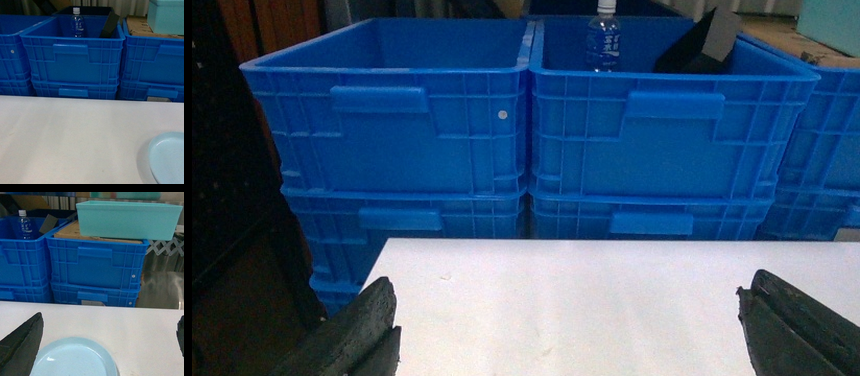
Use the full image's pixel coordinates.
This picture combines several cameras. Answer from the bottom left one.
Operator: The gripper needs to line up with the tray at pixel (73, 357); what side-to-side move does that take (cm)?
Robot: Left 6.0 centimetres
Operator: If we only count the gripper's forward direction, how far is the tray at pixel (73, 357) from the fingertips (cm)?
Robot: Roughly 15.4 centimetres
